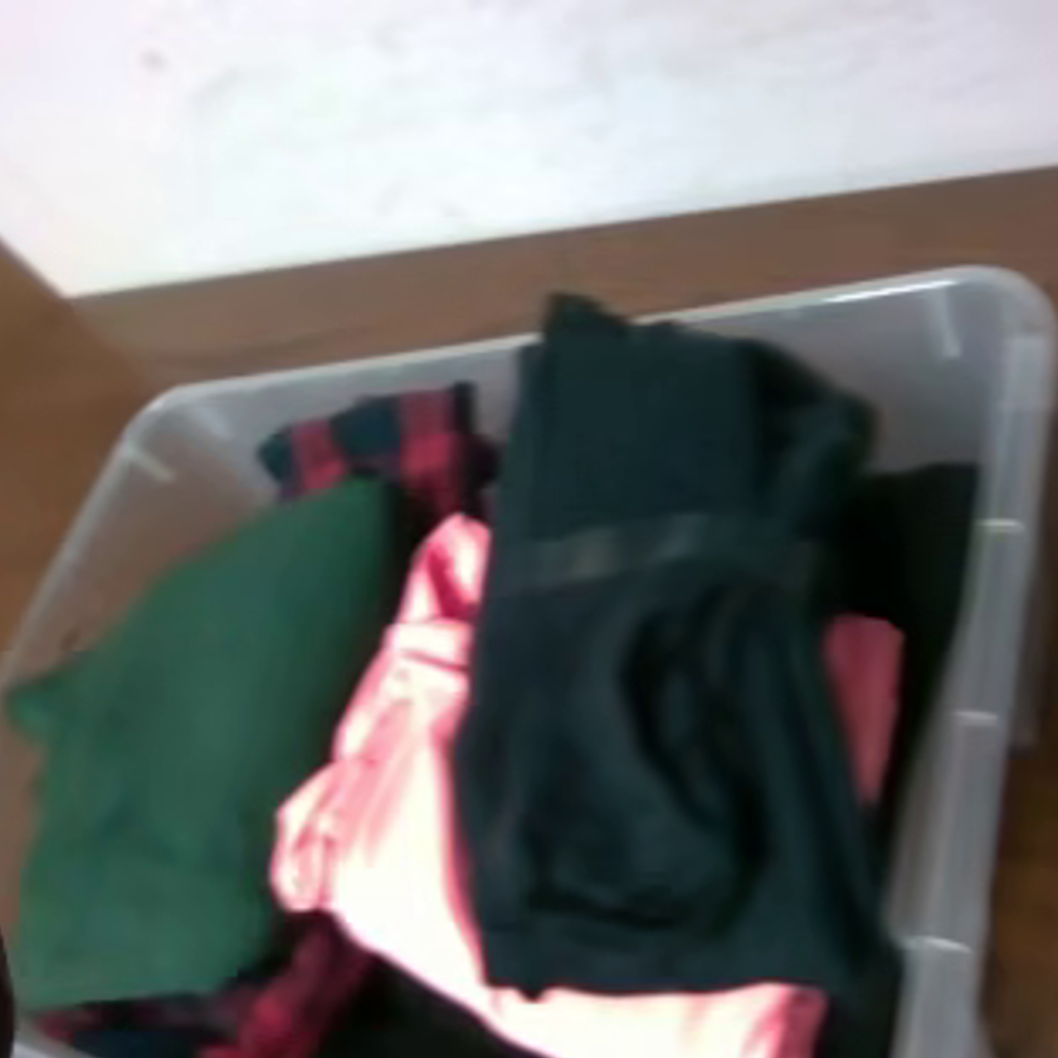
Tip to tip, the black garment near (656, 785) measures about 17.5 centimetres.
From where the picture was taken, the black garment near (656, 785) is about 24.0 centimetres away.
